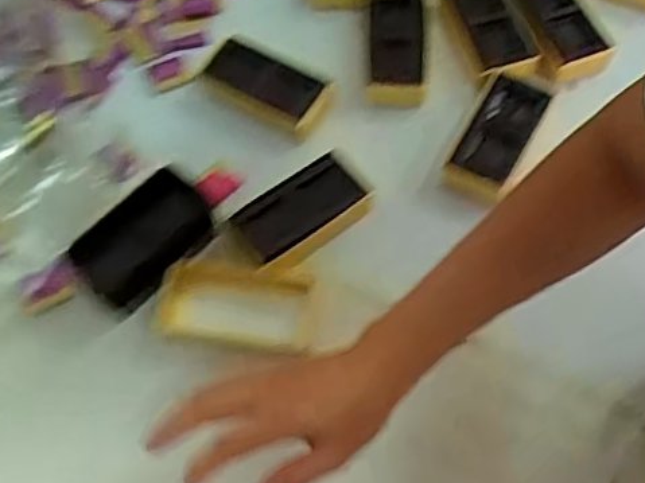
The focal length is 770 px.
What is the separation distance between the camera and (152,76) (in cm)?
71.7

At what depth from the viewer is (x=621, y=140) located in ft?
1.460

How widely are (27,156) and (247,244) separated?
211 millimetres

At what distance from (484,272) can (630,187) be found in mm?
99

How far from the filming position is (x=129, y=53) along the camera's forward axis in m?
0.725

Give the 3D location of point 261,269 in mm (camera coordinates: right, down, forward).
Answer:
(-47, 22, 599)

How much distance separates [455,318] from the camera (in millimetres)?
462

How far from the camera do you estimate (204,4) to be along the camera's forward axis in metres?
0.747

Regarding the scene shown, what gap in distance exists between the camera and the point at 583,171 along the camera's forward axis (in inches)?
17.89

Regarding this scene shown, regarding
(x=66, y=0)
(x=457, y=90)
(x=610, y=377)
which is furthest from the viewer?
(x=66, y=0)

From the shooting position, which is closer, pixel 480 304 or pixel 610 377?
pixel 480 304

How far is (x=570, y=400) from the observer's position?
0.578 metres

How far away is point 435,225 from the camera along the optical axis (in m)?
0.619

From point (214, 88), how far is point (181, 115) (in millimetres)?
39

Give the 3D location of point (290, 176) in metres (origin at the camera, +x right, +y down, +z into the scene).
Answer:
(-0.027, -0.055, 0.647)

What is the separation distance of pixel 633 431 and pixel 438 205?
22.6cm

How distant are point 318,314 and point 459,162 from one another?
0.577 feet

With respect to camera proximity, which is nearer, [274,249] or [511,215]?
[511,215]

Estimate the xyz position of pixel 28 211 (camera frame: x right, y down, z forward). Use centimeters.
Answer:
(-25.0, -2.5, 65.9)

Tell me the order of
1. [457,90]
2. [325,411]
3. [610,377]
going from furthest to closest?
[457,90] > [610,377] > [325,411]

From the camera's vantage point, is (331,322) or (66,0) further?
(66,0)

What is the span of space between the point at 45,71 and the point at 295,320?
1.119ft

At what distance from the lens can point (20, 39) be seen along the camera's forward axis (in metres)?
0.716
